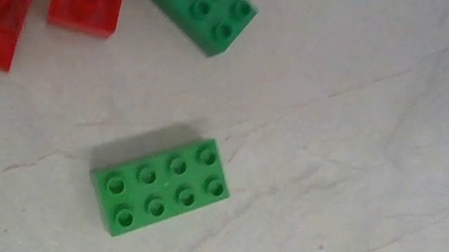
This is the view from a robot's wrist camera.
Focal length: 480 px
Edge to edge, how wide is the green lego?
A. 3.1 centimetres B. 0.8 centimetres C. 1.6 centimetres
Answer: A.
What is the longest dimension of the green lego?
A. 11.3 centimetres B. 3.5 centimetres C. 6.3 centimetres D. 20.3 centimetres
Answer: C.
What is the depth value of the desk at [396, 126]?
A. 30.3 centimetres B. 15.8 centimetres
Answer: A.
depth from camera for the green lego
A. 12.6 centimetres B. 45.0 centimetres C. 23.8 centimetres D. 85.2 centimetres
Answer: C.
